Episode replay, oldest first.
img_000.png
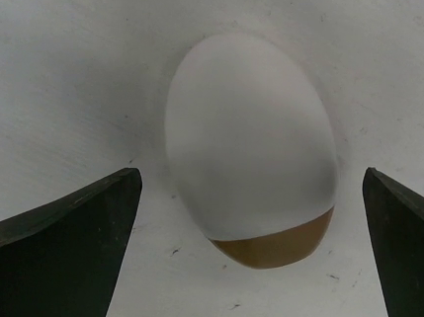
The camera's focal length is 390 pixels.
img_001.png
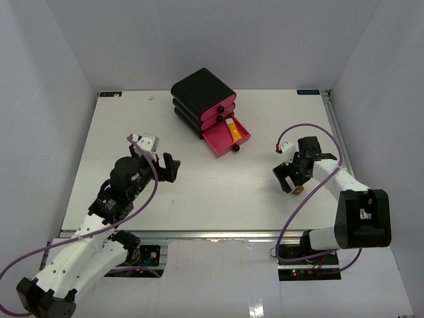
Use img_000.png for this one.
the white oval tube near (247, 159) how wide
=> About 6.9 cm.
